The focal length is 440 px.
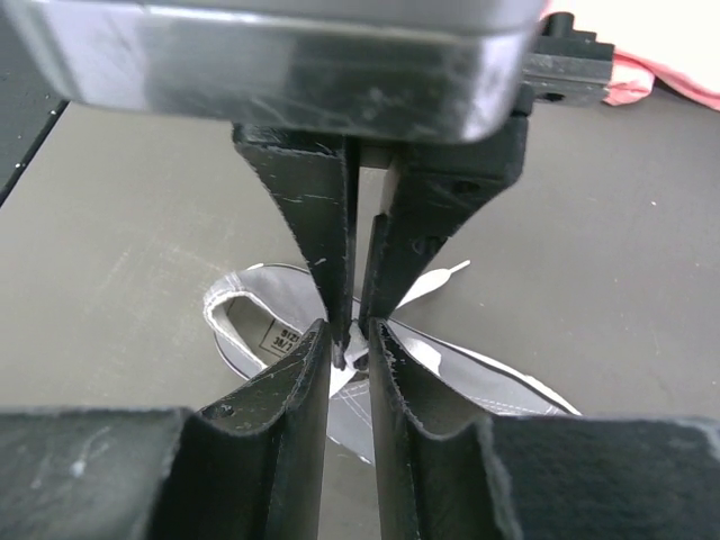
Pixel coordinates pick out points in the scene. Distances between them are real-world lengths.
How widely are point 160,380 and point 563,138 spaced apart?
30.6 cm

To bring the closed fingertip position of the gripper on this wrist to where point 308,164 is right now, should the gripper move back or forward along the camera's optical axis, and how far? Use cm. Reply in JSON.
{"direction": "back", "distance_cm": 6.3}

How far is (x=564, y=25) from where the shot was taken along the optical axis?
8.4 cm

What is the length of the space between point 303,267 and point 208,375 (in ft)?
0.267

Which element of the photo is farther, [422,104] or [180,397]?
[180,397]

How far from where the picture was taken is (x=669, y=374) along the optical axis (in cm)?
28.9

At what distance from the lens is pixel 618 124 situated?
32.1 cm

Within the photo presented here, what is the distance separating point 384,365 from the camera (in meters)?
0.107

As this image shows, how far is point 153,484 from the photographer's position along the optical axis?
0.103ft

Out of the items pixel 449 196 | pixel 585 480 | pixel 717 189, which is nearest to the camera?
pixel 585 480

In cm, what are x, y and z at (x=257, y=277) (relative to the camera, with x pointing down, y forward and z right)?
(0.2, 21.1, -4.9)

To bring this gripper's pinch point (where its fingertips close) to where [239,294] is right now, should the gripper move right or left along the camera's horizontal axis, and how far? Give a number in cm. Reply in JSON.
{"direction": "left", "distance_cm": 4.7}

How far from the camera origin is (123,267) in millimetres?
250

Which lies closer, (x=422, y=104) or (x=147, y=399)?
(x=422, y=104)

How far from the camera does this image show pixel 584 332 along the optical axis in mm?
285

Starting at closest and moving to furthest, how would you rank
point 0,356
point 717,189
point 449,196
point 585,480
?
point 585,480, point 449,196, point 0,356, point 717,189

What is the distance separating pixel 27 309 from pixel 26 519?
0.262 metres

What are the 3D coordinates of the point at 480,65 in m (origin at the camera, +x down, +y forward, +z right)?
(-0.016, 0.033, 0.009)

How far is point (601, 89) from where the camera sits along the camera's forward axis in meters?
0.083

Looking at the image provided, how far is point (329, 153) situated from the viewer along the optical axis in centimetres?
8.2

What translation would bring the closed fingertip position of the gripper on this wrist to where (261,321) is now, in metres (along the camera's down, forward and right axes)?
(0.005, 0.089, -0.049)

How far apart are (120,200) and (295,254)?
4.20 inches

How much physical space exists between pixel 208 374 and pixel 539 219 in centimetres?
23.1

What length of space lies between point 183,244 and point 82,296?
61 millimetres

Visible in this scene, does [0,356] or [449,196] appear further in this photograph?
[0,356]

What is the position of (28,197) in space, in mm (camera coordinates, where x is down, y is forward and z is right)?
(-44, 250, -190)

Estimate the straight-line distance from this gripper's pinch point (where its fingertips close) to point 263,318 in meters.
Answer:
0.102
